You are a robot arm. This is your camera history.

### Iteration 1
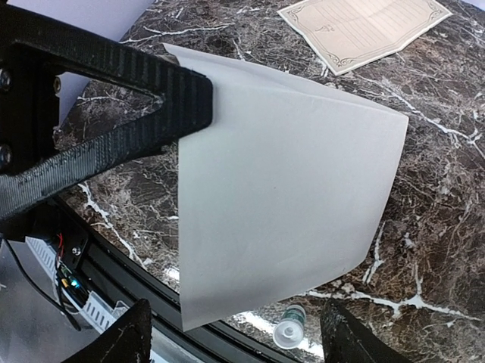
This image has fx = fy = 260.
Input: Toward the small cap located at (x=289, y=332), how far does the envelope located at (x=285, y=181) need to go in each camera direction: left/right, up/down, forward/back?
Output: Right by 2.1 centimetres, down by 11.3 centimetres, forward by 7.3 centimetres.

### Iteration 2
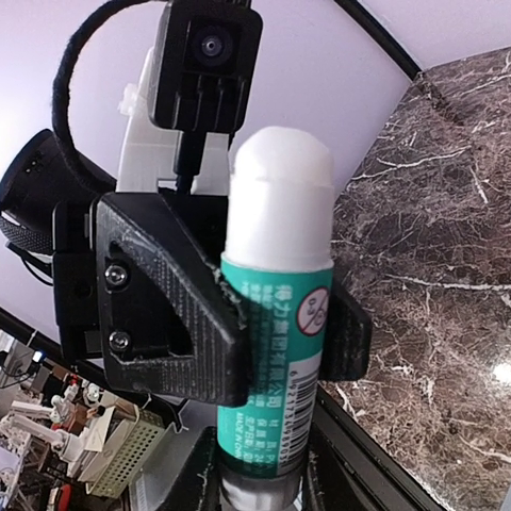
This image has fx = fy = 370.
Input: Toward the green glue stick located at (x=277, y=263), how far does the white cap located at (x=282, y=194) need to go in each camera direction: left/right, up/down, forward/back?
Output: Left by 0.1 centimetres, down by 1.2 centimetres, forward by 0.2 centimetres.
